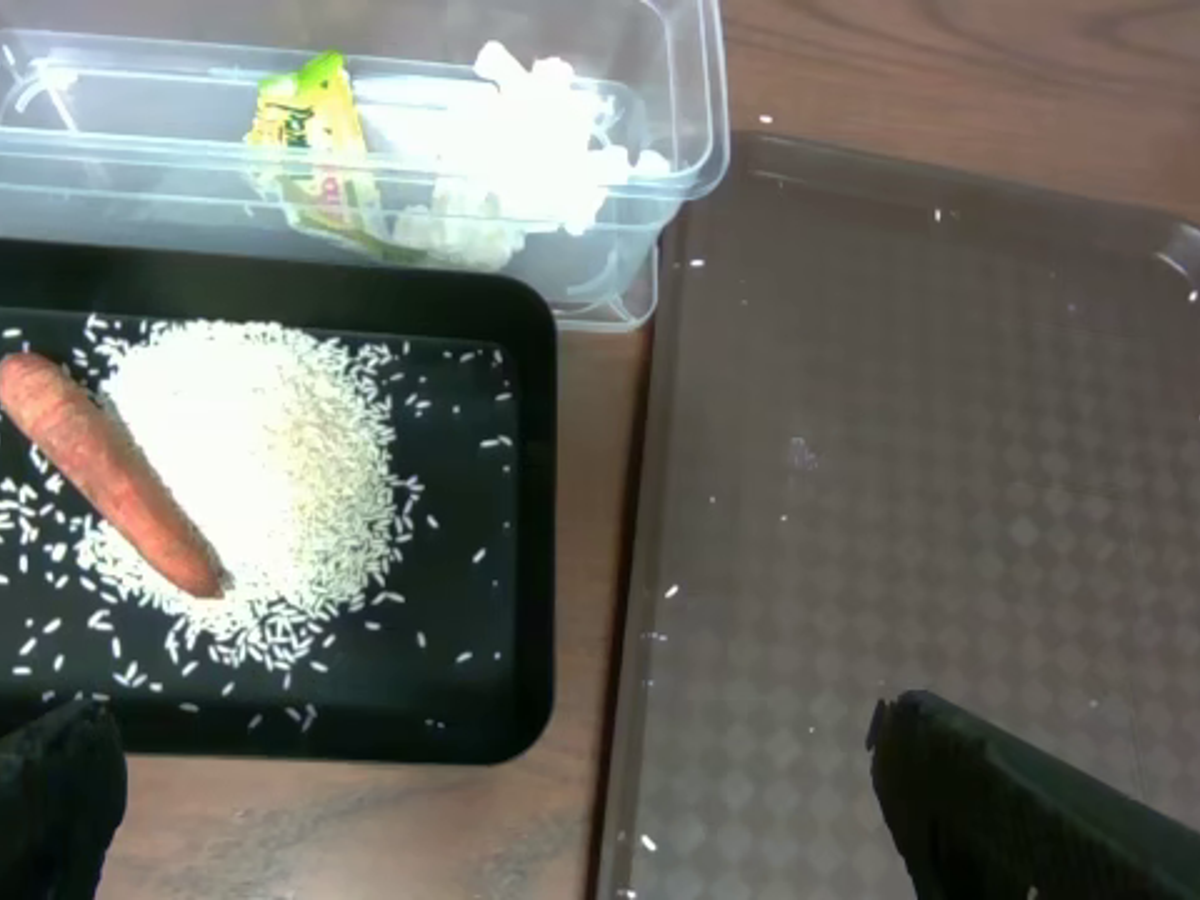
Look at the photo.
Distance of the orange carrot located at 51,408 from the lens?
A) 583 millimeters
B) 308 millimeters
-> B
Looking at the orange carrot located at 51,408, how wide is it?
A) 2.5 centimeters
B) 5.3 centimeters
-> A
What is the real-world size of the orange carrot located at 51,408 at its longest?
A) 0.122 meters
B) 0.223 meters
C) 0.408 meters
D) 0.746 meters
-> A
